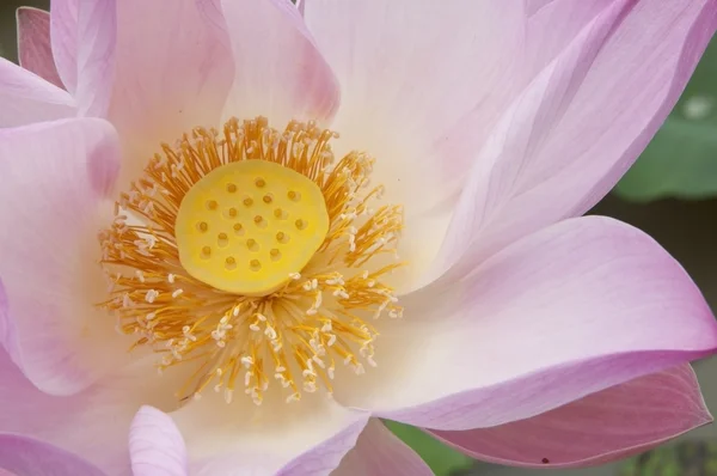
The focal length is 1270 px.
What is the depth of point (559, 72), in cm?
23.6
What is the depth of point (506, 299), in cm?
25.7
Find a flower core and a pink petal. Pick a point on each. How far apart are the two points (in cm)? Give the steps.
Flower core: at (252, 258), depth ~ 26.9 cm
Pink petal: at (595, 426), depth ~ 26.2 cm
Gap across the image ~ 7.9 cm
Depth gap = 26.9 - 26.2 = 0.7 cm
Total distance = sqrt(gap across the image**2 + depth gap**2) = sqrt(7.9**2 + 0.7**2) = 7.9 cm
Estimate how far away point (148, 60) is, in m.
0.273
